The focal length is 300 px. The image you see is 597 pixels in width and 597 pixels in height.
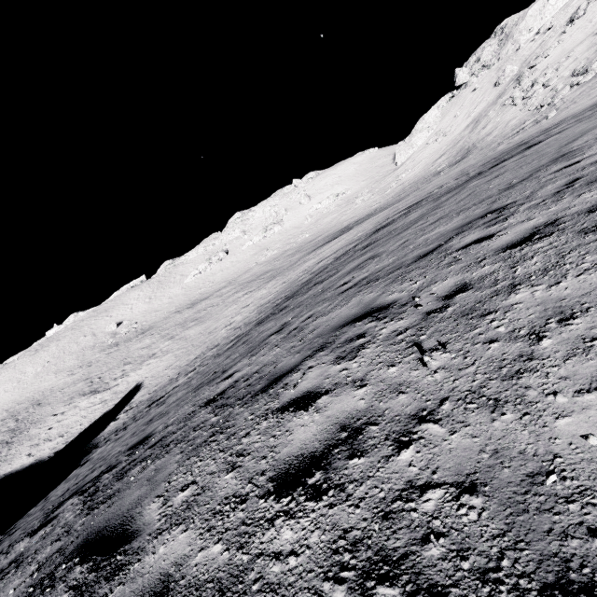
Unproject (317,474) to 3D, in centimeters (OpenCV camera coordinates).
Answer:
(14, 133, 226)

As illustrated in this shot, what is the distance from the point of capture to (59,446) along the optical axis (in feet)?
82.8

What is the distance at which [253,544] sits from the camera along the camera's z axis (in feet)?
6.60

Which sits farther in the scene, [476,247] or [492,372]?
[476,247]

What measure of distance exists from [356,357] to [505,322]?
1563 millimetres

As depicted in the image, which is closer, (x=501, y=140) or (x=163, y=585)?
(x=163, y=585)

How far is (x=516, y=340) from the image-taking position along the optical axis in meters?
2.39

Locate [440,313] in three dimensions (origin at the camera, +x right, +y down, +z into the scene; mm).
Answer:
(1643, 178, 3447)

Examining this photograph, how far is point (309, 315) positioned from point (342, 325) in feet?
8.64

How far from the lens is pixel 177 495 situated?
304 cm

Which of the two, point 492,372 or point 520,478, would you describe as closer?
point 520,478

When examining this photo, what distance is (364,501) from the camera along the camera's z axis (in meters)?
1.85

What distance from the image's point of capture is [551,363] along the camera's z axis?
2006mm

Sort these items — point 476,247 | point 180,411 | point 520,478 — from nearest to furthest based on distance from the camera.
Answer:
point 520,478 → point 476,247 → point 180,411

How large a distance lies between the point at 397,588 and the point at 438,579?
19cm

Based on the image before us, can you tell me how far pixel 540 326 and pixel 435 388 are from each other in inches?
37.9

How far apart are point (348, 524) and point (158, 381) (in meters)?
28.6

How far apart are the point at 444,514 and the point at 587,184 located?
6.08 meters

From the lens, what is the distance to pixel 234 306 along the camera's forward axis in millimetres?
34906

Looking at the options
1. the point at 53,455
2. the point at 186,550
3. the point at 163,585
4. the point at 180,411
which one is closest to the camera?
the point at 163,585

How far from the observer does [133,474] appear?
4.65 meters

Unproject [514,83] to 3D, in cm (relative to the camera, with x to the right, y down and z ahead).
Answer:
(3016, -3003, 4169)

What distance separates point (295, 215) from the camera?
240 feet
